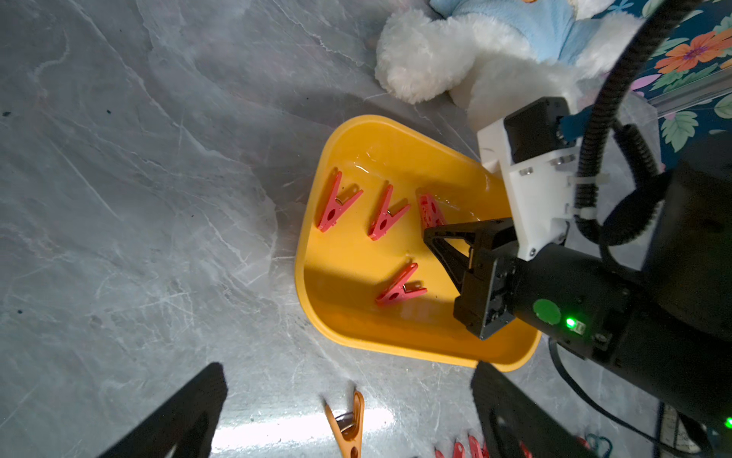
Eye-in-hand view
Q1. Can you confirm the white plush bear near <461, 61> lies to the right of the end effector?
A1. Yes.

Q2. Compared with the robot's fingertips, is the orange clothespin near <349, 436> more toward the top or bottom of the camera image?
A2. Bottom.

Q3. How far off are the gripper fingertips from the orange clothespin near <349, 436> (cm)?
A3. 17.5 cm.

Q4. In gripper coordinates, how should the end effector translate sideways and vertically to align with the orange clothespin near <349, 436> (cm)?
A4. Left 0.4 cm, then down 16.4 cm.

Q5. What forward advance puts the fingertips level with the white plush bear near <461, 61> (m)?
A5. 0.225 m.

